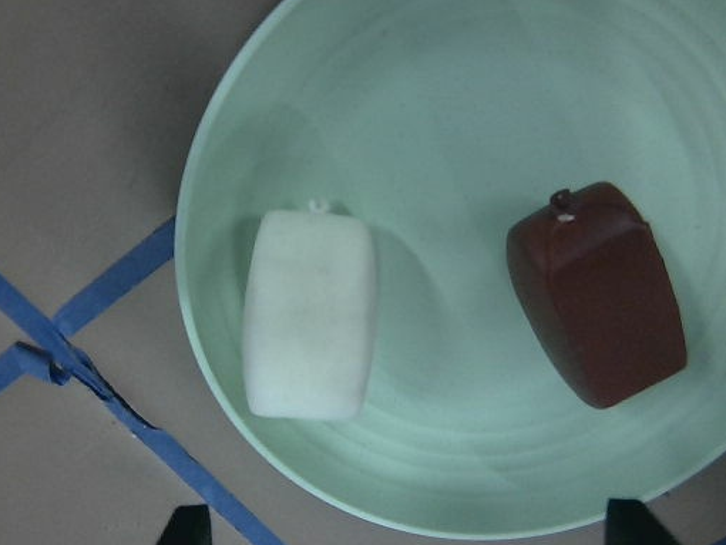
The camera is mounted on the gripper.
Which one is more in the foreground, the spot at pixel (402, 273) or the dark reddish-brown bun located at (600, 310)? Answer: the dark reddish-brown bun located at (600, 310)
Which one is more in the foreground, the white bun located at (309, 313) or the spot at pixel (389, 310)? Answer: the white bun located at (309, 313)
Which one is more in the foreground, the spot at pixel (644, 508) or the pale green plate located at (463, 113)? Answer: the spot at pixel (644, 508)
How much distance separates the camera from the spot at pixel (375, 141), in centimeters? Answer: approx. 20.1 cm
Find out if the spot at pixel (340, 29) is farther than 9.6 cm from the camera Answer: yes
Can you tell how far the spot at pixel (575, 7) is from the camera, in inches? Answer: approx. 7.4 in
